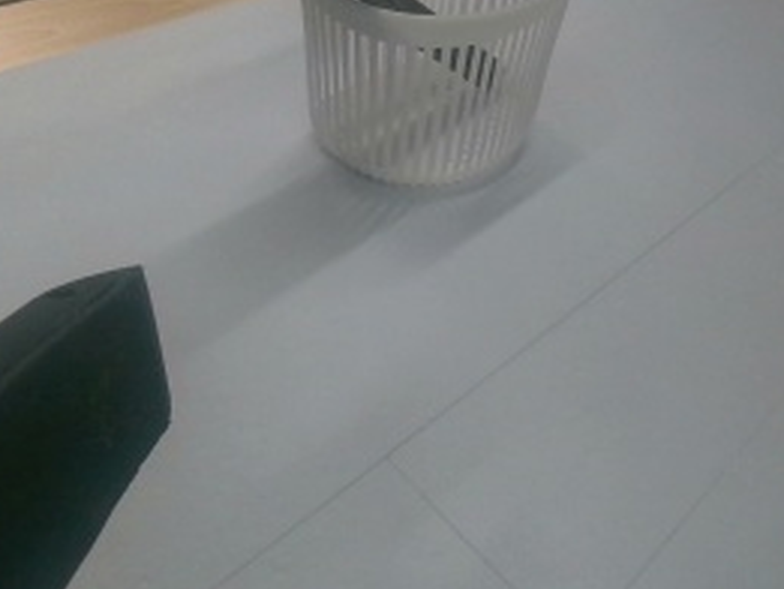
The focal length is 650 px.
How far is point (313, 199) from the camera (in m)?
0.32
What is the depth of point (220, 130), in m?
0.34
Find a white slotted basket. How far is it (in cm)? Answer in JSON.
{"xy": [422, 82], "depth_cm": 27.3}
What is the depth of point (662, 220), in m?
0.34
